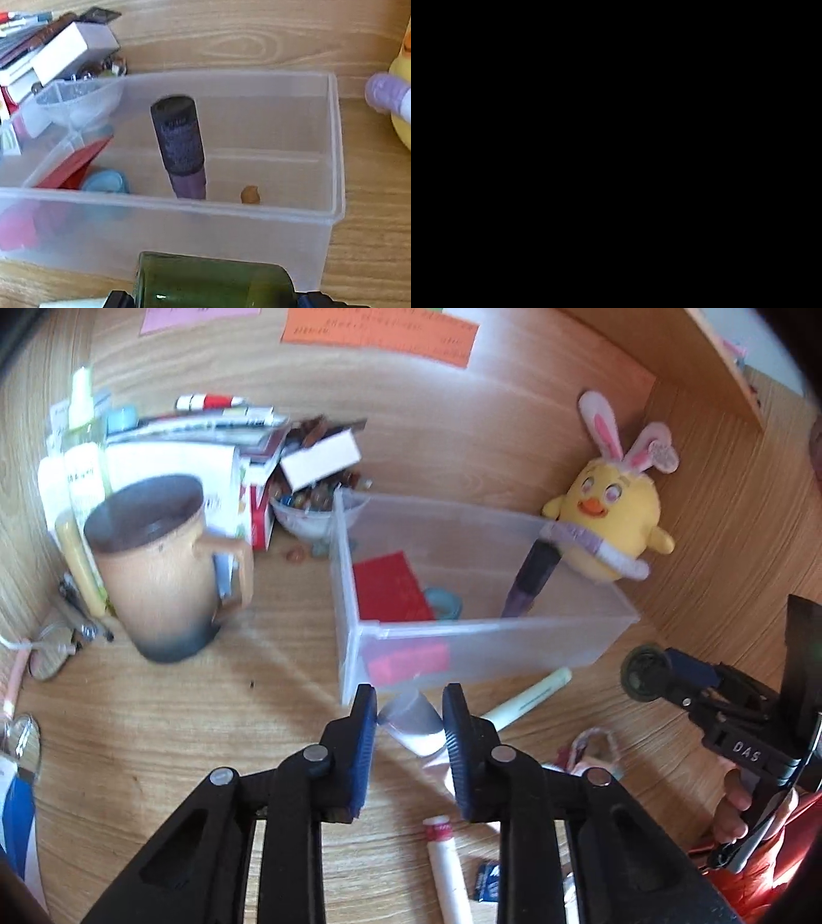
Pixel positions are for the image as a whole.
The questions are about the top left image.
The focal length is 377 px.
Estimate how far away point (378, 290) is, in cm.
20.4
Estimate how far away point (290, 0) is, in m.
0.329
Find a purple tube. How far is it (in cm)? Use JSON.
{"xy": [180, 145], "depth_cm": 21.7}
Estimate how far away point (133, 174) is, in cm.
32.2
